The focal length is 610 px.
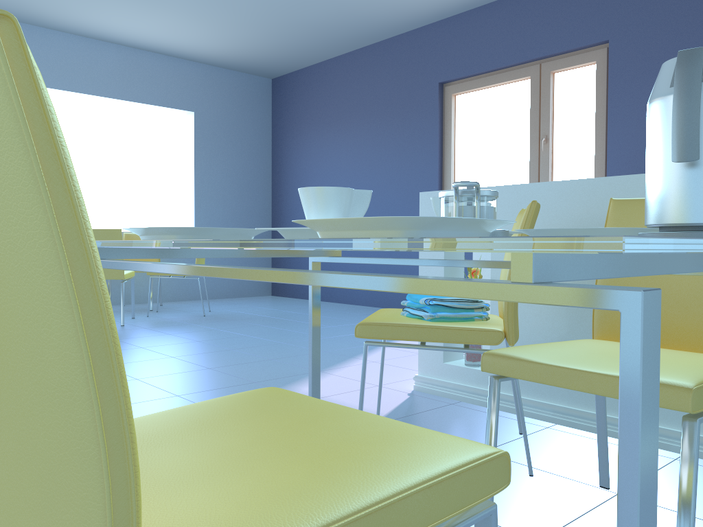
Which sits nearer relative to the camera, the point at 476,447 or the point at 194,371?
the point at 476,447

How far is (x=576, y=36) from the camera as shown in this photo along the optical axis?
426 cm

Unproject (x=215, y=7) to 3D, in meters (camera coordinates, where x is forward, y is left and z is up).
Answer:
(4.91, 1.10, 2.06)

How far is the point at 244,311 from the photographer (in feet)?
17.6

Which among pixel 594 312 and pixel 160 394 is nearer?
pixel 594 312

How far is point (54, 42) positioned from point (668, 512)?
5870 mm

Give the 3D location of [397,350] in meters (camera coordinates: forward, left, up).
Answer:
(3.41, -0.26, -0.49)

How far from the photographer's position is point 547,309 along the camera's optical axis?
2033mm

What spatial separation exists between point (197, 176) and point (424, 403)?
4781 millimetres

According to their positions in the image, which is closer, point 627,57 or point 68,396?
point 68,396

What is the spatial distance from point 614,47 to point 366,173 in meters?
2.48

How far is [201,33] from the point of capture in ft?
18.1

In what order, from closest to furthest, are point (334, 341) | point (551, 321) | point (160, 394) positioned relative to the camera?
point (551, 321) < point (160, 394) < point (334, 341)

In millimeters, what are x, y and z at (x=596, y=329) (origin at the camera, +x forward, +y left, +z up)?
(1403, -564, -153)

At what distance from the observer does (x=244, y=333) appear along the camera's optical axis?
159 inches

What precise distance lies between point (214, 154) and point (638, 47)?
4225 millimetres

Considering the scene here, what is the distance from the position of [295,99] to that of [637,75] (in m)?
3.72

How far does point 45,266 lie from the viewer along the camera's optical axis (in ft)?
1.10

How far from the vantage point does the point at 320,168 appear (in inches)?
251

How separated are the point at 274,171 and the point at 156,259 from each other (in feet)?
6.12

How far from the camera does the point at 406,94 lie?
5.46m

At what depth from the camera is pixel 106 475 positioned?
34 centimetres

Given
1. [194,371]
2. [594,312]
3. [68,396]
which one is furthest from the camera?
[194,371]
